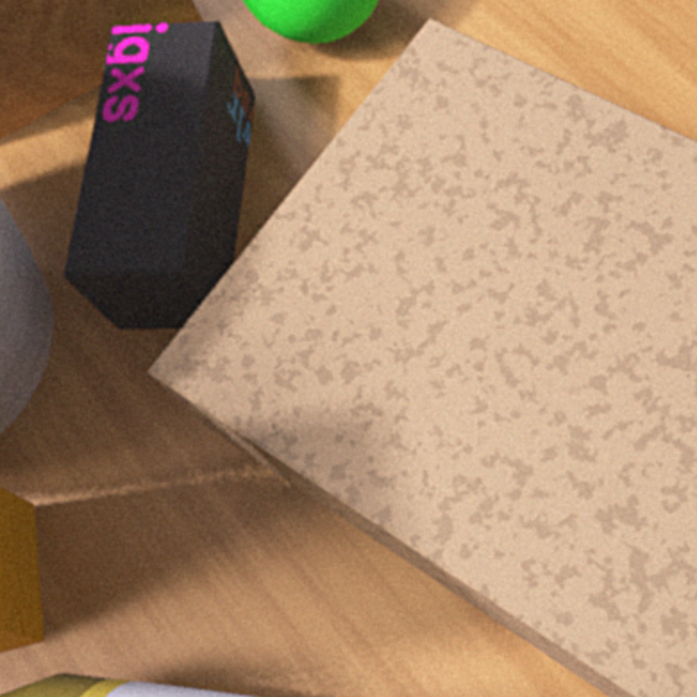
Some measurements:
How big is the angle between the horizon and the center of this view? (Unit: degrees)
62

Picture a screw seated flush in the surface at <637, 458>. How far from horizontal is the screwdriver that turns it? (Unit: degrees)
90

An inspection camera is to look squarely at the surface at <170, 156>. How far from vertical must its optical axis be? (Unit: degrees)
0

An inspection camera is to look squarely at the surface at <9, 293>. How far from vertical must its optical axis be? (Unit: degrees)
81

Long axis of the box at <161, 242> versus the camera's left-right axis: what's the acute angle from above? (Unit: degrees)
85

